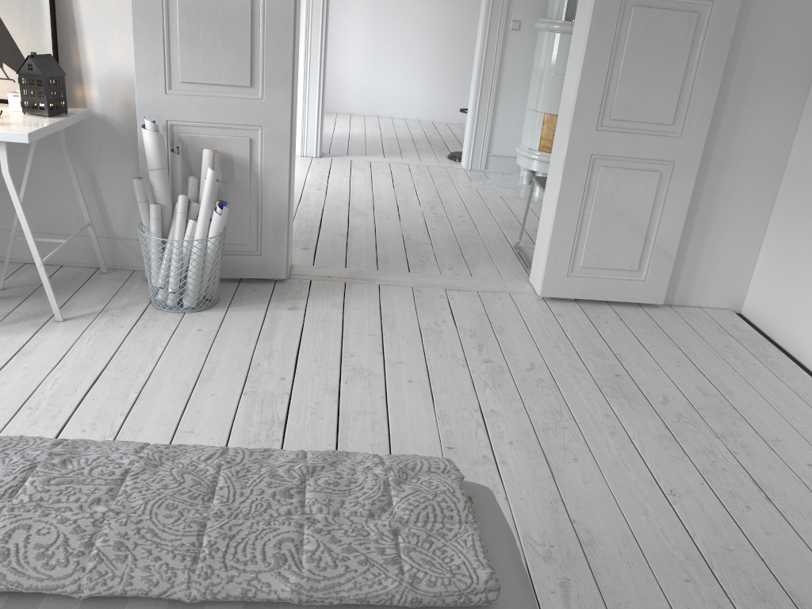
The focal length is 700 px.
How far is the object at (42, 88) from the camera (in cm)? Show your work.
Edges: (42, 53), (42, 116)
Actual span ~ 25.6 cm
Span in the image = 116 - 53 = 63 px
Distance from the camera = focal length * actual span / span in the image = 700 * 25.6 / 63 = 284.4 cm
